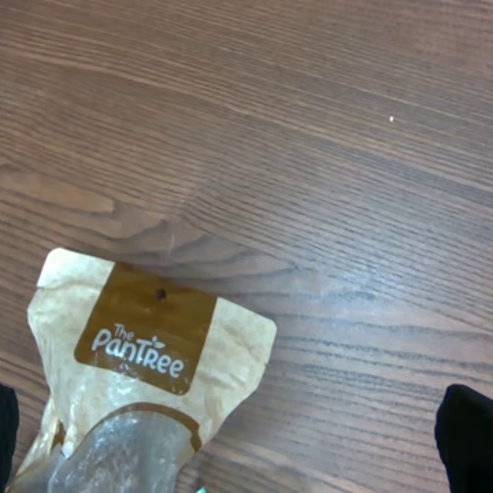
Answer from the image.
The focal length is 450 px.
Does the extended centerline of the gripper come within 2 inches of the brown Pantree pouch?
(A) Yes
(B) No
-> B
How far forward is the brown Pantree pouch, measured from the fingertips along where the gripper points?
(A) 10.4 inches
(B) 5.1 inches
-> B
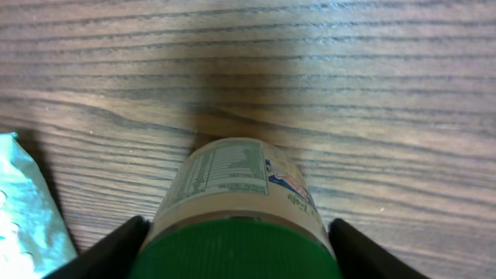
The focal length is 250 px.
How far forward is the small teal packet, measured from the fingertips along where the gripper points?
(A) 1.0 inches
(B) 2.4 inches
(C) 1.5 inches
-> A
